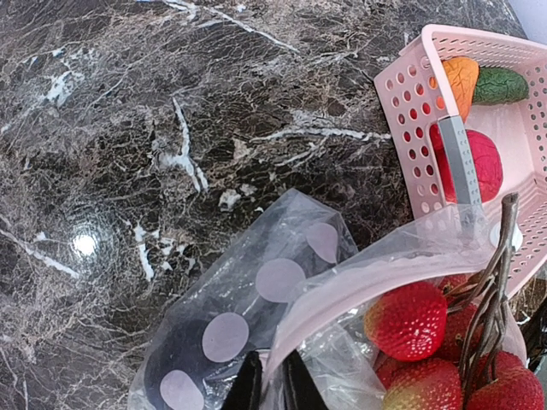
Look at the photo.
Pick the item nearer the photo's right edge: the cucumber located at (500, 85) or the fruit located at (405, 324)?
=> The cucumber
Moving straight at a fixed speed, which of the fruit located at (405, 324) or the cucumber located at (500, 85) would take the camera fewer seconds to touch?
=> The fruit
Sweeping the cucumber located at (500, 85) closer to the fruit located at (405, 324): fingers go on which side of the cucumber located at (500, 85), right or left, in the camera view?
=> Right
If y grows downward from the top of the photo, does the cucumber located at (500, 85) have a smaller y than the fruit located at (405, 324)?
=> Yes
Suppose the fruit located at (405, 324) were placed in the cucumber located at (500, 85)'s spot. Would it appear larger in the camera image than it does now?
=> No
